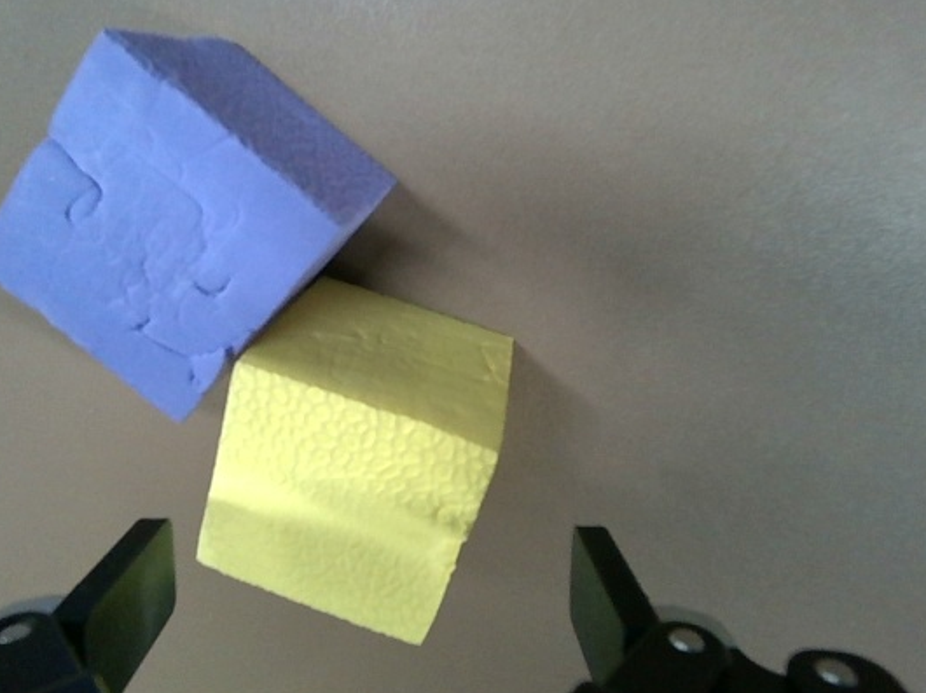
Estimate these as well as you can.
What is the longest dimension of the yellow block at (362, 435)? -> 8.2 centimeters
Exceeds 8.3 centimeters in width: the purple block at (187, 192)? (Y/N) -> N
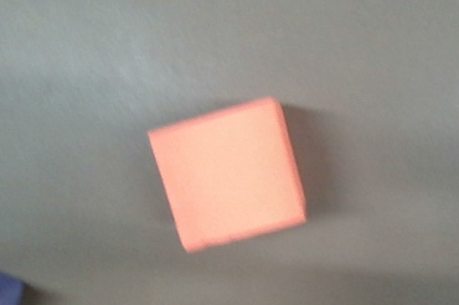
Exceeds 3 centimeters in width: the orange block? (Y/N) -> Y
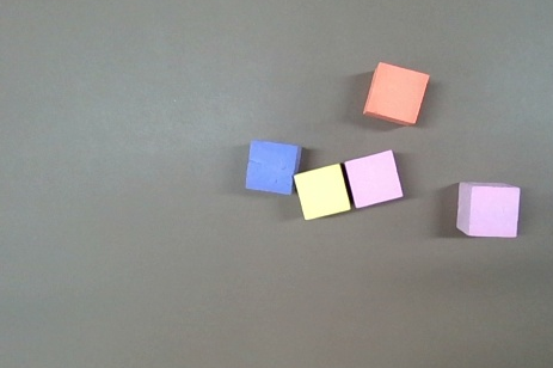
Exceeds 3 centimeters in width: the pink block at (372, 175)? (Y/N) -> Y
